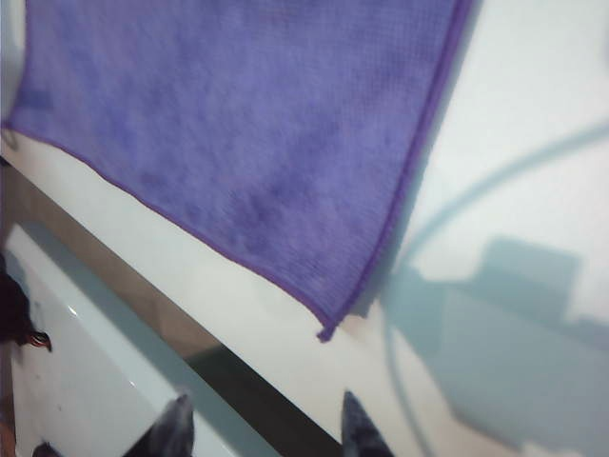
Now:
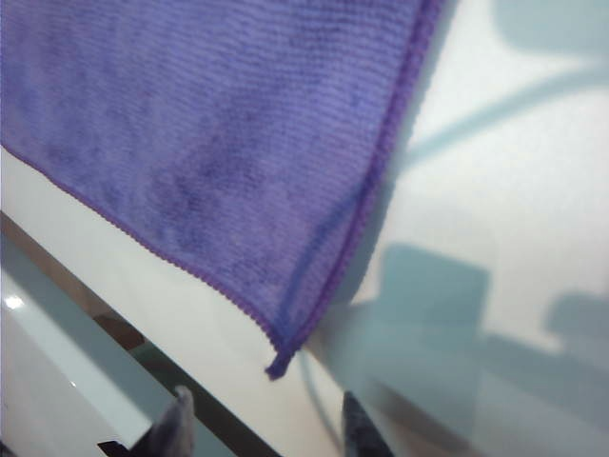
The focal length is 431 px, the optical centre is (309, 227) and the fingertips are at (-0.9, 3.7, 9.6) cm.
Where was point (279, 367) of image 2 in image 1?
[327, 333]
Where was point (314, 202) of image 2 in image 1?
[356, 212]
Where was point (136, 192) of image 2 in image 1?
[215, 208]
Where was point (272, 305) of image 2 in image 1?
[320, 292]
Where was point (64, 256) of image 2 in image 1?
[141, 265]
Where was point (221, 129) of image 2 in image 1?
[289, 160]
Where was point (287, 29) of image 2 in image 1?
[342, 91]
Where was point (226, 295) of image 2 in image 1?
[283, 287]
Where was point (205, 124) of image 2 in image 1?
[277, 156]
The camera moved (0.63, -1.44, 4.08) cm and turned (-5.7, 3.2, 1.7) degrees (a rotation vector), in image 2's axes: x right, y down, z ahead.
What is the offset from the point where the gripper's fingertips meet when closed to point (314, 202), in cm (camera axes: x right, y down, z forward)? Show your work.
Match in image 1: (356, 212)
Lens distortion: small
With the camera's turn undone = (356, 212) rotated by (5.7, -3.2, -1.7) degrees = (331, 168)
Parallax in y = 168 - 202 = -34 px
Pixels from centre = 168 - 227 = -59 px
Depth = (focal length * move down - pixels from centre * move ahead) / parallax = (431 * (-1.44) - (-59) * 4.08) / (-34) = (-620.64 - (-240.72)) / (-34) = -379.92 / (-34) = 11.2 cm
Right of the camera = (x - centre x) * depth / focal length = (314 - 309) * 11.2 / 431 = 0.1 cm
Down from the camera = (y - centre y) * depth / focal length = (202 - 227) * 11.2 / 431 = -0.6 cm
Offset = (right, down, depth) - fingertips = (0.1, -0.6, 11.2) - (-0.9, 3.7, 9.6) = (1.0, -4.3, 1.6) cm
If I closed now, would that point be between the fingertips? no
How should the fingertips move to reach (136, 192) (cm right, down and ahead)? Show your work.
Match in image 1: (215, 208)
Lens distortion: small
With the camera's turn undone = (215, 208) rotated by (5.7, -3.2, -1.7) degrees = (187, 167)
Parallax in x = 187 - 136 = 51 px
Pixels from centre = 187 - 309 = -122 px
Depth = (focal length * move right - pixels from centre * move ahead) / parallax = (431 * 0.63 - (-122) * 4.08) / 51 = (271.53 - (-497.76)) / 51 = 769.29 / 51 = 15.1 cm
Right of the camera = (x - centre x) * depth / focal length = (136 - 309) * 15.1 / 431 = -6.1 cm
Down from the camera = (y - centre y) * depth / focal length = (192 - 227) * 15.1 / 431 = -1.2 cm
Offset = (right, down, depth) - fingertips = (-6.1, -1.2, 15.1) - (-0.9, 3.7, 9.6) = (-5.2, -4.9, 5.5) cm
If I closed now, would that point be between the fingertips? no
